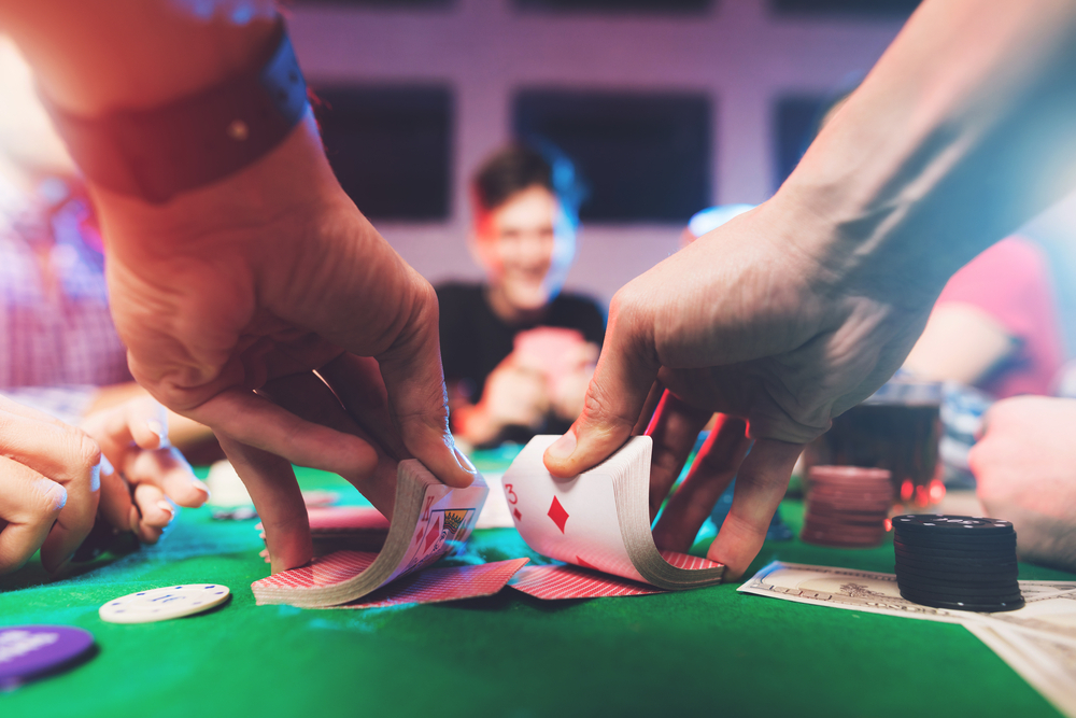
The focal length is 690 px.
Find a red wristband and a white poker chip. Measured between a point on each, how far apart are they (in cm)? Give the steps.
Red wristband: pixel (190, 130), depth ≈ 17.1 cm
White poker chip: pixel (164, 603), depth ≈ 21.5 cm
Gap across the image ≈ 13.6 cm
Depth gap = 21.5 - 17.1 = 4.4 cm
Total distance = √(gap across the image² + depth gap²) = √(13.6² + 4.4²) = 14.3 cm
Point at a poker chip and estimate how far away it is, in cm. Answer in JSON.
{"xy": [957, 562], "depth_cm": 21.7}
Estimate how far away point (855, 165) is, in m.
0.206
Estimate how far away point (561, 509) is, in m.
0.253
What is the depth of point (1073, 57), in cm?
18.1
